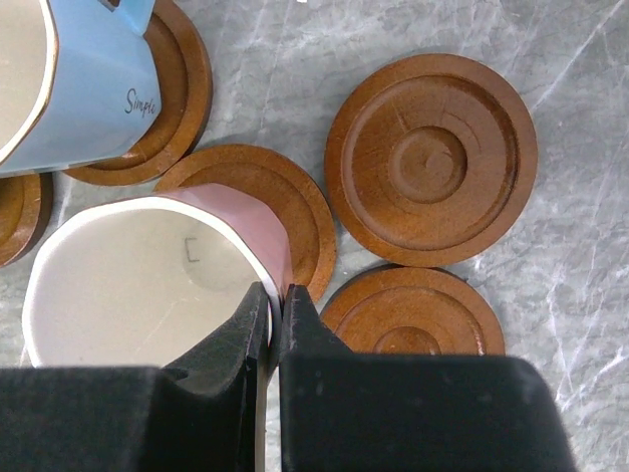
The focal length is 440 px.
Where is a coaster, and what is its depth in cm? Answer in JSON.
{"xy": [431, 153], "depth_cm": 23.0}
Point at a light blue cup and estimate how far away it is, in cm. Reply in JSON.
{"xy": [12, 92], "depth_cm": 18.8}
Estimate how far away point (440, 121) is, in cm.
22.4
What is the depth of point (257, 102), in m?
0.24
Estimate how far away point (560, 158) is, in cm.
23.1
